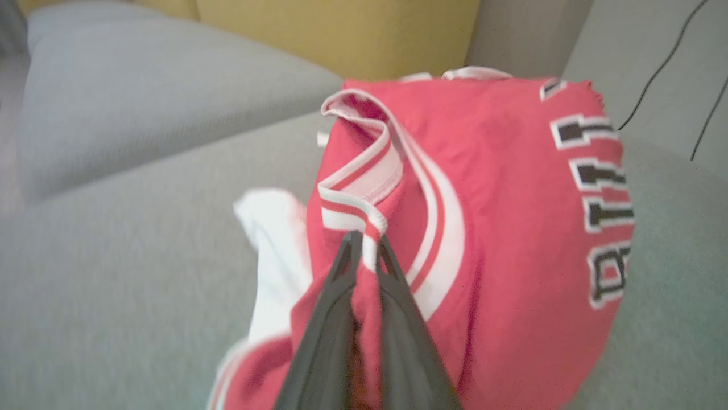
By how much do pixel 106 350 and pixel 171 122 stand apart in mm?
373

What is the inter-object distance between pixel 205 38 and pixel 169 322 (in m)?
0.764

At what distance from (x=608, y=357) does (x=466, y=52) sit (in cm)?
79.4

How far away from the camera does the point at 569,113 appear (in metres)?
0.109

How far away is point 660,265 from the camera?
0.187 m

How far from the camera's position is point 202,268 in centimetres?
14.4

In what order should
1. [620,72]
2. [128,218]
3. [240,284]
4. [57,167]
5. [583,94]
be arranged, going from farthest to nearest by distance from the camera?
[620,72]
[57,167]
[128,218]
[240,284]
[583,94]

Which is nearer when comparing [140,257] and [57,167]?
[140,257]

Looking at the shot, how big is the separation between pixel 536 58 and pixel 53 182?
3.061ft

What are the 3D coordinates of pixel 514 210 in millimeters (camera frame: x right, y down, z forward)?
(58, -3, 107)

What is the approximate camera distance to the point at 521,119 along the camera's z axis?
0.388 ft

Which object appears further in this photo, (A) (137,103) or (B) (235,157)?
(A) (137,103)

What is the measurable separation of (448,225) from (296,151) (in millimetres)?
173

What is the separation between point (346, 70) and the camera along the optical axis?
26.27 inches

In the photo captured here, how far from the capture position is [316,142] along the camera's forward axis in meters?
0.261

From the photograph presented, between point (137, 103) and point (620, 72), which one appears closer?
point (137, 103)

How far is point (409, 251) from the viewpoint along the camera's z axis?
11.1cm

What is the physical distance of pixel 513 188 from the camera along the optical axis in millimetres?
109

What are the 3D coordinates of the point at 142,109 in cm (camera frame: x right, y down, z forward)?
(-31.1, -15.2, 37.8)

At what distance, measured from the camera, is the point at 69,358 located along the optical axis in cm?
10.7

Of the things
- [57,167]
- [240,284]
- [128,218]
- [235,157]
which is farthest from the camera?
[57,167]

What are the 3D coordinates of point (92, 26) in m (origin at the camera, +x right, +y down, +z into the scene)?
(-0.757, -0.532, 0.719)

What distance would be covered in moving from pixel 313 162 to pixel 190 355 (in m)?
0.160
